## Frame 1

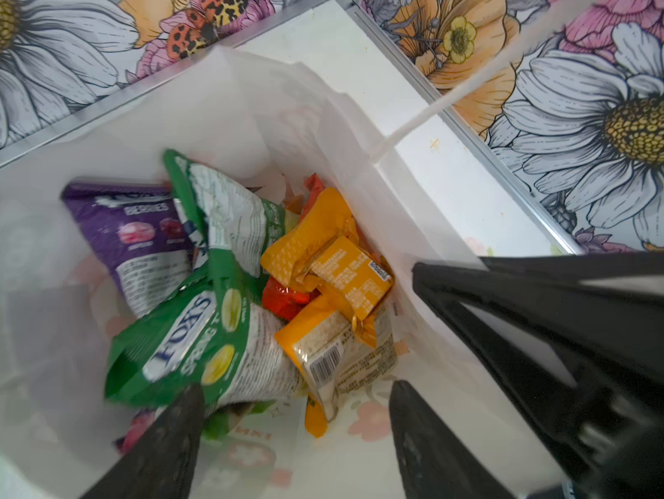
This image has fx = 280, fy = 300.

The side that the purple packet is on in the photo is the left.
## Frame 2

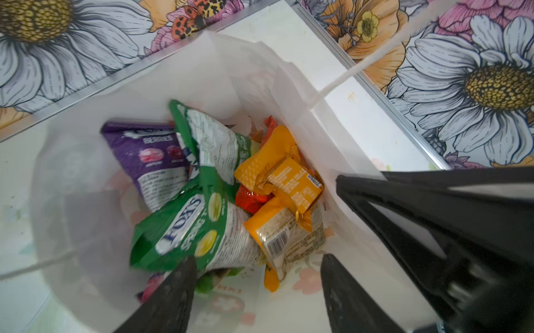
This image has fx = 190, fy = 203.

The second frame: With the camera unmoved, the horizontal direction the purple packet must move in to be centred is right.
